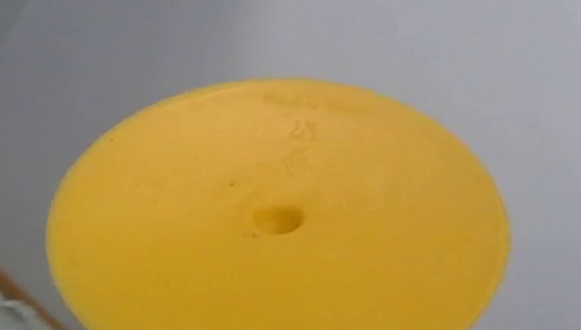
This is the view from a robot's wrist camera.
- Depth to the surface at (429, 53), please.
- 66.9 centimeters
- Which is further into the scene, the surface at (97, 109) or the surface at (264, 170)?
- the surface at (97, 109)
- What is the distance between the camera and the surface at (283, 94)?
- 12.7 centimeters
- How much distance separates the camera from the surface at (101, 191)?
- 10.5 centimeters
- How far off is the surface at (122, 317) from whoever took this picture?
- 8.5 centimeters
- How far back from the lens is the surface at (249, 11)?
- 71.5 centimeters
